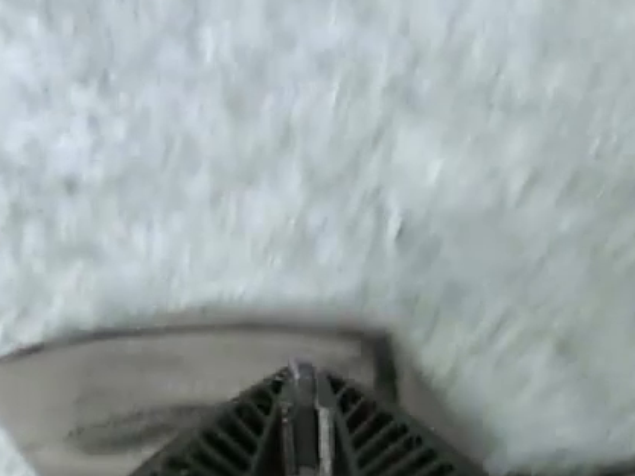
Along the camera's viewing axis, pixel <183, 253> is 17.7 cm out.
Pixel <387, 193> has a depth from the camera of 17.3 cm.
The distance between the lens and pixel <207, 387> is 17.9 cm.
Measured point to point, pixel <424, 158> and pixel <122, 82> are 7.5 cm apart.
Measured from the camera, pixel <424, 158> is 17.1 cm away.
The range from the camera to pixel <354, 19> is 16.4 cm.
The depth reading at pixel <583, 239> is 17.5 cm.
